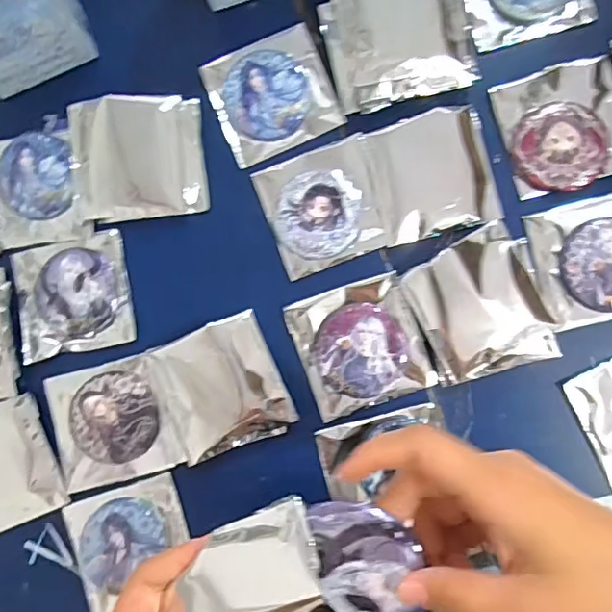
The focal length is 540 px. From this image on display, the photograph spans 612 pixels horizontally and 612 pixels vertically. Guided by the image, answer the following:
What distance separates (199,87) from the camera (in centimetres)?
46.7

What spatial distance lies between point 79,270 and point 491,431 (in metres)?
0.364

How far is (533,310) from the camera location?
42.1cm

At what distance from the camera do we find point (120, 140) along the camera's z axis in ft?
1.487

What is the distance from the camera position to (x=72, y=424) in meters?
0.442

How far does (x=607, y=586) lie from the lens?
0.634 feet

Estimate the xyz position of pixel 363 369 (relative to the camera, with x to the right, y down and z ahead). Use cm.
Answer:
(4.5, 5.0, 42.6)

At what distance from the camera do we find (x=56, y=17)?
42.5 cm

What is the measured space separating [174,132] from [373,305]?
0.723ft

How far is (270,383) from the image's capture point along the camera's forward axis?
0.422 meters

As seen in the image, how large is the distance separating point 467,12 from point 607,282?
0.246 metres

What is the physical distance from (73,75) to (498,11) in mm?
372

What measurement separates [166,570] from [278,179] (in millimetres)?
301

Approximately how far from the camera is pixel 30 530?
0.449 metres

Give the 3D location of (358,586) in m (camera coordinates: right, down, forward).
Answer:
(0.023, 0.121, 0.234)

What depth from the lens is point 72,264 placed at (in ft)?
1.507

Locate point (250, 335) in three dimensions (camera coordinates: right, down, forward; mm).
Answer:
(-44, 23, 426)

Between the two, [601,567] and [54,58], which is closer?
[601,567]

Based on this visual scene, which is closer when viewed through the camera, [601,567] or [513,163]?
[601,567]

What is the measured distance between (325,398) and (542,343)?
174 mm
